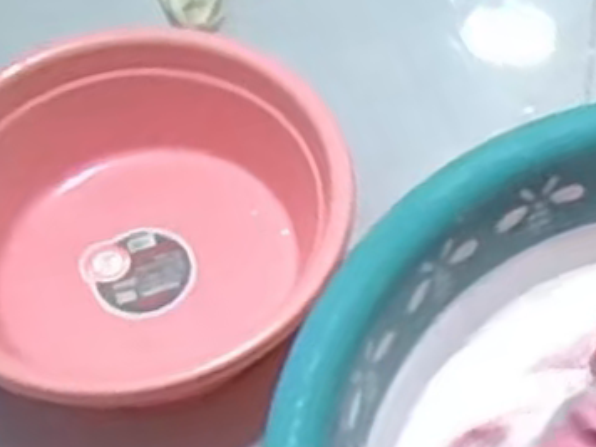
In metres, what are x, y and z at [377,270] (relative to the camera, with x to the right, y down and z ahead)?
(0.032, 0.019, 0.471)

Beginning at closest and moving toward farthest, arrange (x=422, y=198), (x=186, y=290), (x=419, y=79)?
(x=422, y=198)
(x=186, y=290)
(x=419, y=79)

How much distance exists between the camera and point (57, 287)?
34.74 inches

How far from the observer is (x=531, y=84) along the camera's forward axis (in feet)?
3.311

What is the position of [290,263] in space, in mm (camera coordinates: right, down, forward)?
(-6, 31, 921)

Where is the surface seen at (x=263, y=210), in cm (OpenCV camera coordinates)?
(-2.7, -1.1, 93.4)

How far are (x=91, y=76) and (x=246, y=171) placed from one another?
0.140 meters

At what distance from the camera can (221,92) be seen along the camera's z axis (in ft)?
3.060

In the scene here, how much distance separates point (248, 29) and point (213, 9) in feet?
0.118

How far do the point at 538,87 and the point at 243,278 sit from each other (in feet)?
1.024

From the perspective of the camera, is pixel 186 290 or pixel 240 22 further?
pixel 240 22

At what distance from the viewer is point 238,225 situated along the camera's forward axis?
930 millimetres

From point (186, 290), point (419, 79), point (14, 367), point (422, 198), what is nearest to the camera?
point (422, 198)

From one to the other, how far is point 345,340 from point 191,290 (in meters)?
0.465

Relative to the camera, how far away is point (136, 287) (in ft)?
2.960

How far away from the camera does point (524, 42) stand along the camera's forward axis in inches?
41.21

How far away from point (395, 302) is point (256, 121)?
0.482 metres

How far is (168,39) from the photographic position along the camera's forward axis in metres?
0.911

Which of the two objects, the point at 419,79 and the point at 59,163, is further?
the point at 419,79

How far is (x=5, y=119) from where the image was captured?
874 mm

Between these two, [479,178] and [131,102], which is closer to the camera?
[479,178]

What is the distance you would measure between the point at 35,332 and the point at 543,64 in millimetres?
487

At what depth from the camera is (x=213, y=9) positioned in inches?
41.58
